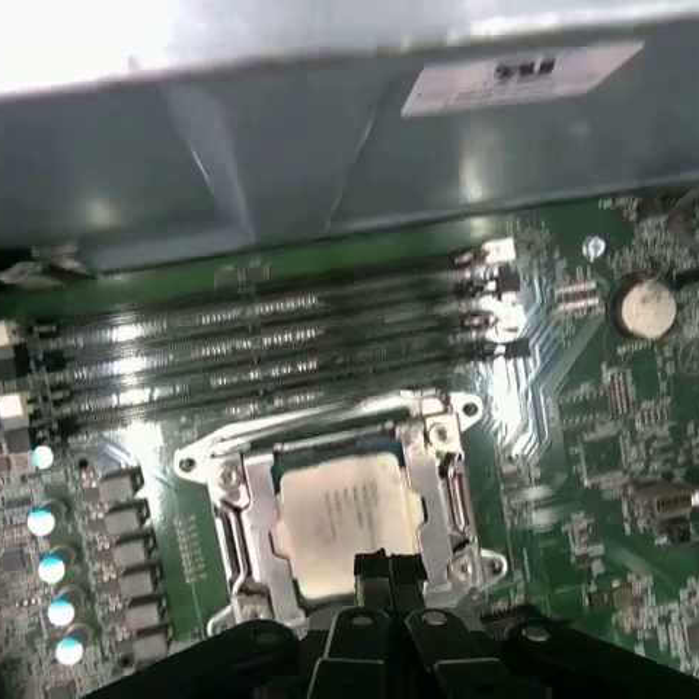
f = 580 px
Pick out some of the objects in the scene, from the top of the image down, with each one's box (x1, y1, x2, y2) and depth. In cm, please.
metal CPU socket bracket: [173, 390, 508, 633]; 18.5 cm
cylindrical capacitor: [31, 444, 55, 470]; 17.5 cm
cylindrical capacitor: [26, 499, 66, 537]; 17.6 cm
cylindrical capacitor: [38, 545, 76, 584]; 17.6 cm
cylindrical capacitor: [47, 585, 84, 628]; 17.8 cm
cylindrical capacitor: [55, 625, 92, 667]; 17.8 cm

